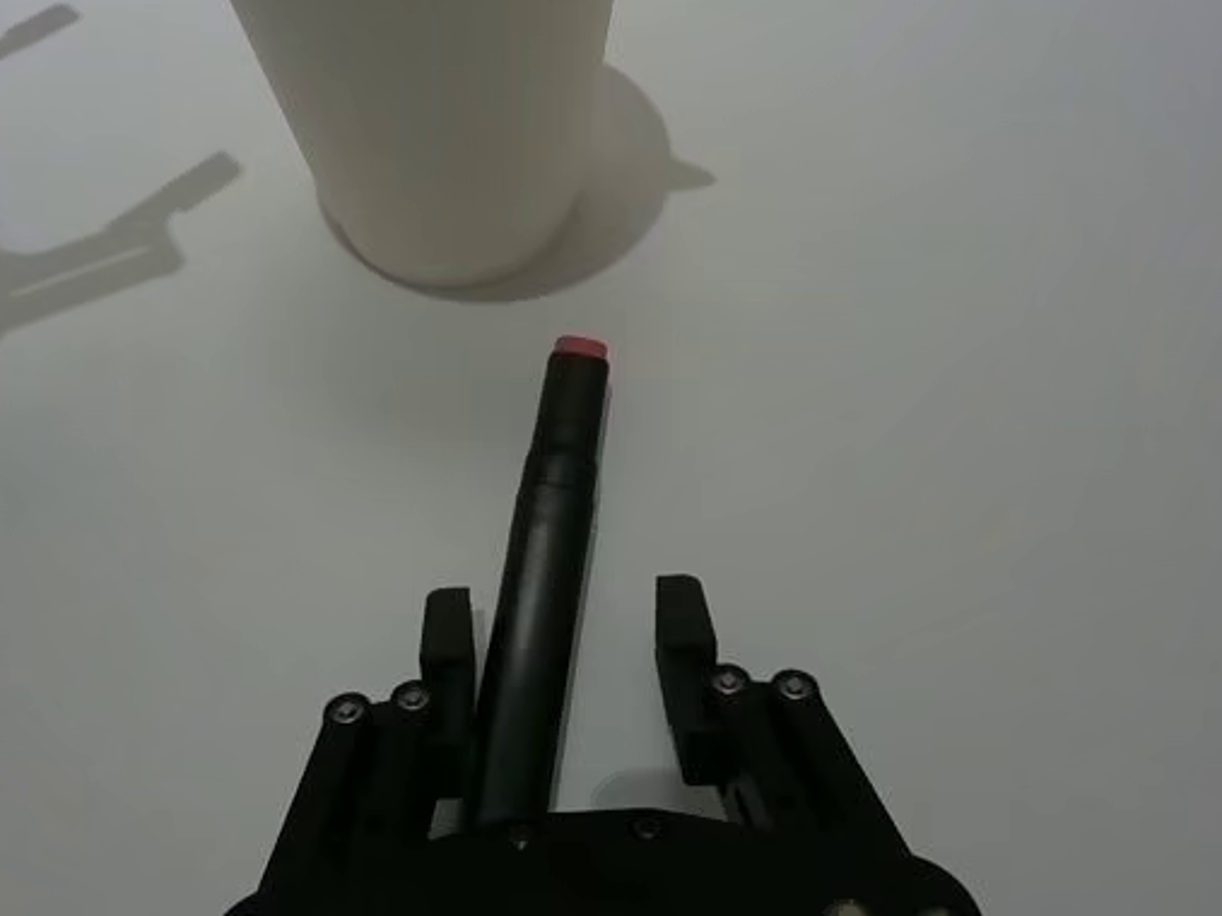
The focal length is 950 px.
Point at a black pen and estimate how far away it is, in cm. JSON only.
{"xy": [541, 543], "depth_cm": 18.2}
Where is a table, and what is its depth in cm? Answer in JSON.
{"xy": [1032, 244], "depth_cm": 24.2}
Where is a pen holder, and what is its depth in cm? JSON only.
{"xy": [423, 18], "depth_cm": 15.5}
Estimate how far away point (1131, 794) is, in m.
0.174
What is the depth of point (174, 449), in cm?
21.0
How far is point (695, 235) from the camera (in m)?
0.243
